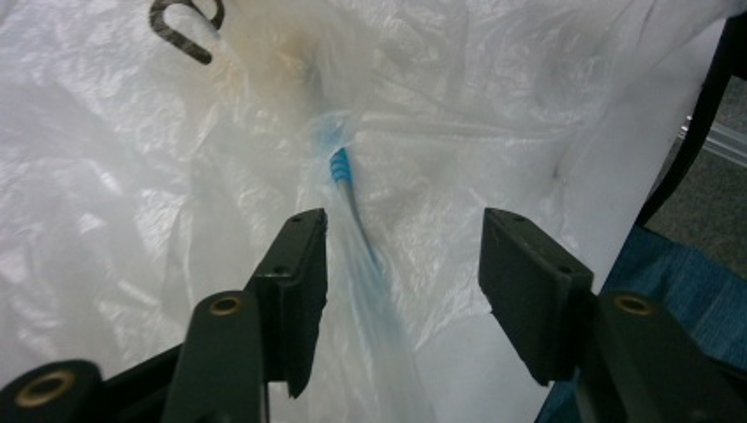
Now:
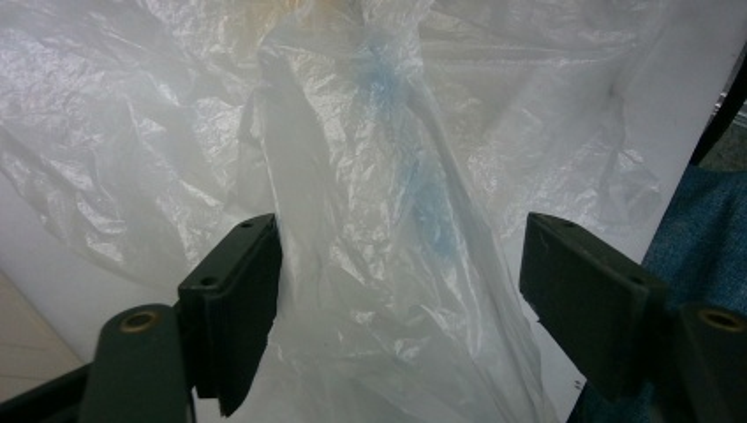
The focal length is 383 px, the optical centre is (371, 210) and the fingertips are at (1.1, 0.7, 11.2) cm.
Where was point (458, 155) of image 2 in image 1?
[404, 236]
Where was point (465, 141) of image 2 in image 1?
[412, 222]
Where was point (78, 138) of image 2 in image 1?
[16, 228]
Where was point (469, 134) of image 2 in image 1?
[416, 215]
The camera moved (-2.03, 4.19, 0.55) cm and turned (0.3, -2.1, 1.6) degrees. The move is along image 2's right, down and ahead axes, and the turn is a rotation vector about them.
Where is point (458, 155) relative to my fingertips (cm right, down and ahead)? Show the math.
Same point in image 1: (404, 236)
Lens distortion: small
Corrected for the turn = (404, 236) rotated by (-0.3, 2.1, -1.6) degrees = (419, 237)
Parallax in y = 237 - 155 = 82 px
Pixels from centre = 237 - 210 = 27 px
Depth = (focal length * move down - pixels from centre * move ahead) / parallax = (383 * 4.19 - 27 * 0.55) / 82 = (1604.77 - 14.85) / 82 = 1589.92 / 82 = 19.4 cm
Right of the camera = (x - centre x) * depth / focal length = (458 - 371) * 19.4 / 383 = 4.4 cm
Down from the camera = (y - centre y) * depth / focal length = (155 - 210) * 19.4 / 383 = -2.8 cm
Offset = (right, down, depth) - fingertips = (4.4, -2.8, 19.4) - (1.1, 0.7, 11.2) = (3.3, -3.5, 8.2) cm
Between the fingers? no
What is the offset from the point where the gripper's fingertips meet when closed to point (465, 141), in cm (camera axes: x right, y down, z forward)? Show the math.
Same point in image 1: (412, 222)
Lens distortion: small
Corrected for the turn = (412, 222) rotated by (-0.3, 2.1, -1.6) degrees = (427, 223)
Parallax in y = 223 - 141 = 82 px
Pixels from centre = 223 - 210 = 13 px
Depth = (focal length * move down - pixels from centre * move ahead) / parallax = (383 * 4.19 - 13 * 0.55) / 82 = (1604.77 - 7.15) / 82 = 1597.62 / 82 = 19.5 cm
Right of the camera = (x - centre x) * depth / focal length = (465 - 371) * 19.5 / 383 = 4.8 cm
Down from the camera = (y - centre y) * depth / focal length = (141 - 210) * 19.5 / 383 = -3.5 cm
Offset = (right, down, depth) - fingertips = (4.8, -3.5, 19.5) - (1.1, 0.7, 11.2) = (3.7, -4.2, 8.3) cm
Between the fingers? no
